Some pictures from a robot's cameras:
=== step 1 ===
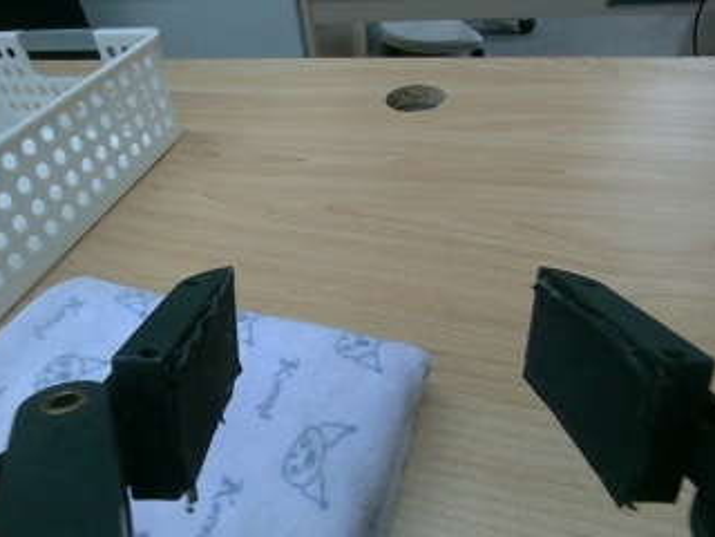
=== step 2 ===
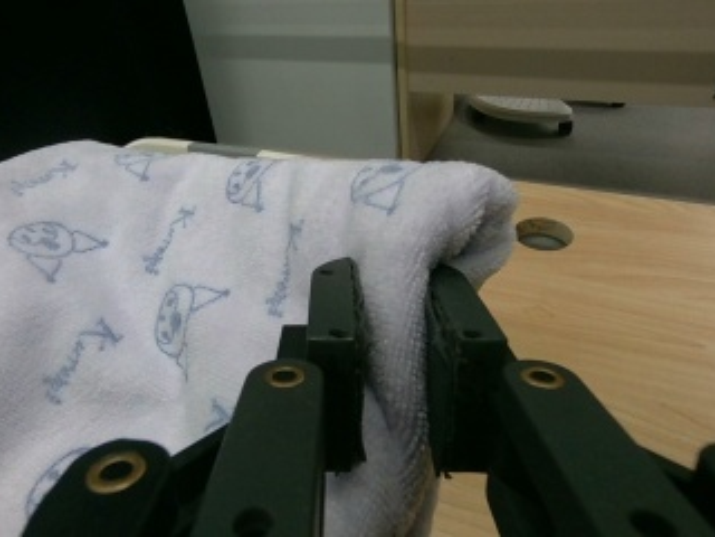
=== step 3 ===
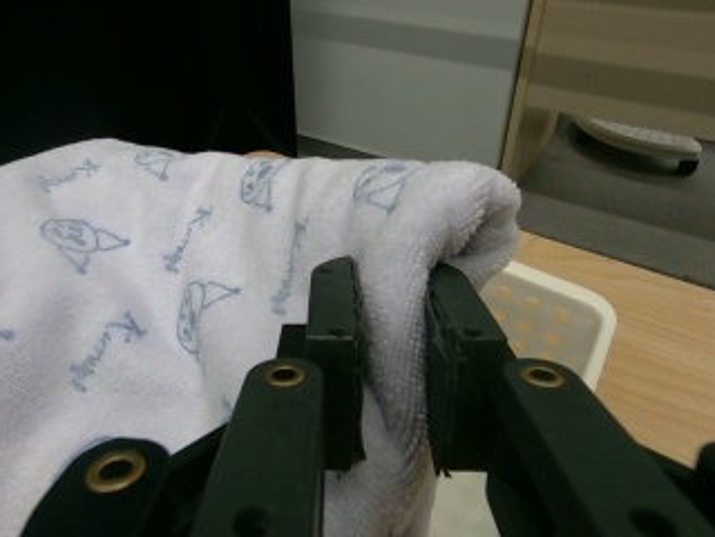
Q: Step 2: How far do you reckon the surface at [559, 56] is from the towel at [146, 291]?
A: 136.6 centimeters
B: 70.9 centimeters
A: A
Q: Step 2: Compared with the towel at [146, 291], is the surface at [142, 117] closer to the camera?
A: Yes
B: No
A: B
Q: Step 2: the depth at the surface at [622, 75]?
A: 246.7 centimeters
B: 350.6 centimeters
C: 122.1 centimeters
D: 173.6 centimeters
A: C
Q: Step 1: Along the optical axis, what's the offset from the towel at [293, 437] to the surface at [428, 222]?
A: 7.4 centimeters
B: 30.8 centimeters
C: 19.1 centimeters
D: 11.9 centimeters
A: D
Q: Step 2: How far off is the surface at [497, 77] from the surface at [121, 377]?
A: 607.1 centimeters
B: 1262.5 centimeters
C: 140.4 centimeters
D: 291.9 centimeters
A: C
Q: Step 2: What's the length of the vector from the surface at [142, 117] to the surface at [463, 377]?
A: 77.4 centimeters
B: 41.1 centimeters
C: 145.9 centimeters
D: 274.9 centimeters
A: C
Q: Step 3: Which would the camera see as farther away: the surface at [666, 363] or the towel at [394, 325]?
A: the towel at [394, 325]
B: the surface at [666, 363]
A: B
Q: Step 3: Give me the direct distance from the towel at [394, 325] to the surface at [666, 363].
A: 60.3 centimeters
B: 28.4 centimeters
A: B
